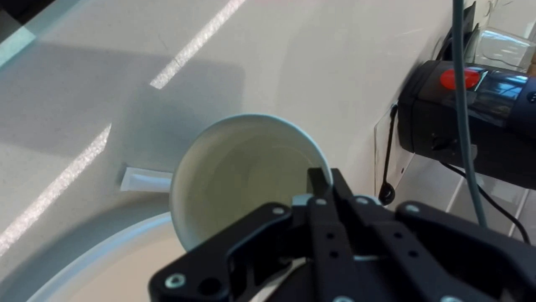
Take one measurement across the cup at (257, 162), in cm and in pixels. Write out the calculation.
Actual span ≈ 8.6 cm
Opposite edges: (170, 201), (311, 138)
Span in pixels = √((311 − 170)² + (201 − 138)²) = 154 px
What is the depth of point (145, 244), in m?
0.199
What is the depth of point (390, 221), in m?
0.108
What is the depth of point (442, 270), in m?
0.079
